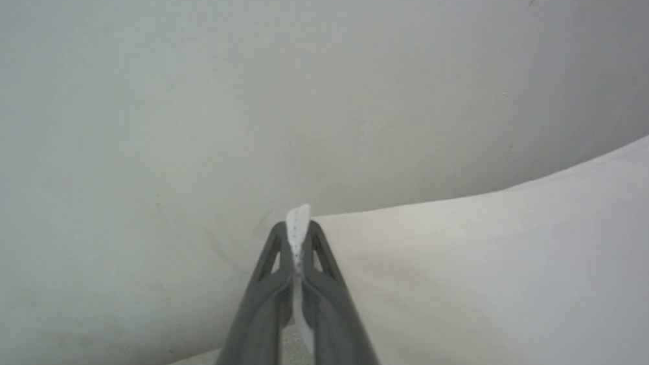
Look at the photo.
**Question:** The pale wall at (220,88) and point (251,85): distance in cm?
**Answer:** 2.0 cm.

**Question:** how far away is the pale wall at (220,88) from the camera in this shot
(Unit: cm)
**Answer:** 20.5 cm.

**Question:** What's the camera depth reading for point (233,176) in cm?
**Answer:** 20.3 cm.

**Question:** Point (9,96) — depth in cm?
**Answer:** 16.5 cm.

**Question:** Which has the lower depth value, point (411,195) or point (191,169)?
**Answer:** Point (191,169).

